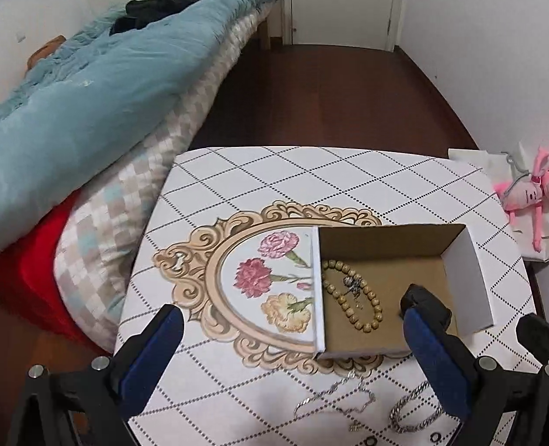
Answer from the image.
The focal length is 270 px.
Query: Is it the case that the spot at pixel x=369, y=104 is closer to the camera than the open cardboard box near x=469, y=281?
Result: no
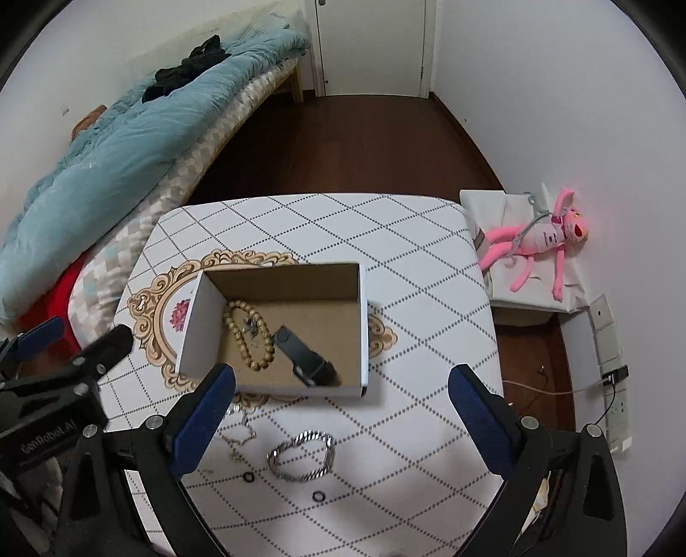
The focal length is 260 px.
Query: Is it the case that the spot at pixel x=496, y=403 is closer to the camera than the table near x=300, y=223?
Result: yes
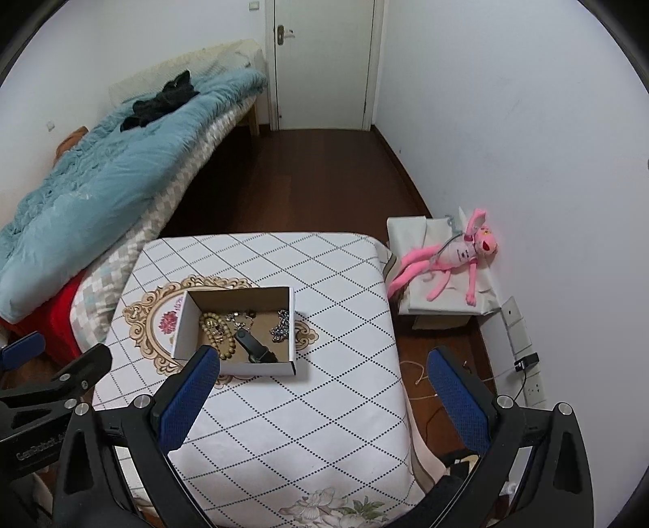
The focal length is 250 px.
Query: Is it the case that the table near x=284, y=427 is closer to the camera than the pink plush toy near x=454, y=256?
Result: yes
